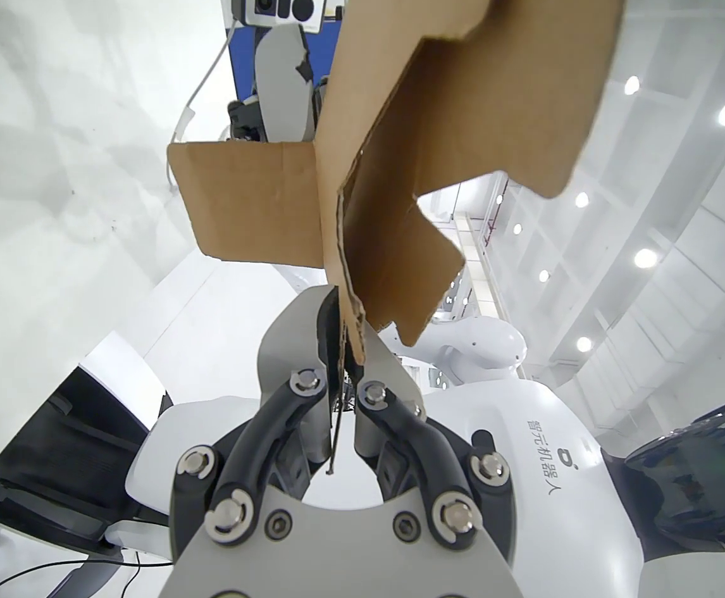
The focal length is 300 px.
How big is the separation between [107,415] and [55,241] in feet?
2.21

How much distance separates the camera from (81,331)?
280 mm

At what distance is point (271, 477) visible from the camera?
0.07 m

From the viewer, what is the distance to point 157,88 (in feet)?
1.17

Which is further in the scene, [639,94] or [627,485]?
[639,94]

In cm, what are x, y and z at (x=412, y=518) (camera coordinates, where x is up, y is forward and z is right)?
(-4.5, 5.9, 1.0)

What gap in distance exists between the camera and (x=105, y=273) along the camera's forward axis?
306 millimetres

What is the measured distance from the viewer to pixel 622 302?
5.15 meters

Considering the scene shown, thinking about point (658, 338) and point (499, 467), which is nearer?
point (499, 467)

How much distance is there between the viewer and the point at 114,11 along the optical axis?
28.1cm

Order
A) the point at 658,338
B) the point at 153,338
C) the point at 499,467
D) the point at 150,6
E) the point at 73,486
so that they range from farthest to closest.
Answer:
the point at 658,338, the point at 153,338, the point at 73,486, the point at 150,6, the point at 499,467

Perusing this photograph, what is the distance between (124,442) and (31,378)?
0.59 m

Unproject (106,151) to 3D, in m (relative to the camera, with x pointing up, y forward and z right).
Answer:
(0.157, 0.295, -0.270)

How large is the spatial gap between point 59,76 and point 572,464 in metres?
0.62

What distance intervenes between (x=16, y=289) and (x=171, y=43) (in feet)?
1.18

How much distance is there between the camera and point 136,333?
1151 millimetres

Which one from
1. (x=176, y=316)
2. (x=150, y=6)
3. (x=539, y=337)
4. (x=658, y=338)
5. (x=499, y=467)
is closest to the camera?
(x=499, y=467)

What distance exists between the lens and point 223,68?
1.623ft

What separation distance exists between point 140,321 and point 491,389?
133.5cm

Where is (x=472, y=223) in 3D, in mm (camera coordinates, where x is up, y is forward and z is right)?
(2009, 8316, 2907)

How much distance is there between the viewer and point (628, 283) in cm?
500.8

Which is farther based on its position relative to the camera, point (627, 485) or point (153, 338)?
point (153, 338)

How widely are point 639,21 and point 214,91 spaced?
23.996 ft
